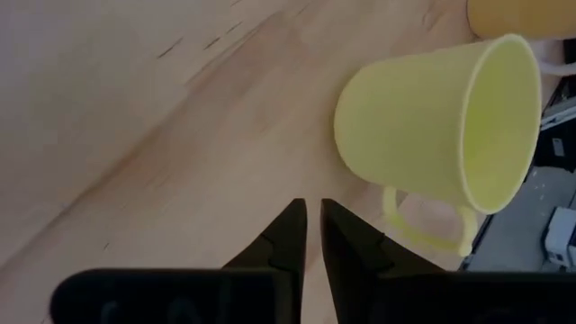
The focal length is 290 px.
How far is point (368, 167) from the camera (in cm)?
18.3
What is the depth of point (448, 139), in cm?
12.7
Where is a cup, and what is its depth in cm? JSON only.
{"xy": [541, 19], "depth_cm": 22.9}
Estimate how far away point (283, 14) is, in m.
0.169
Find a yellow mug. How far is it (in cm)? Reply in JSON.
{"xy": [436, 117], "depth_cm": 13.1}
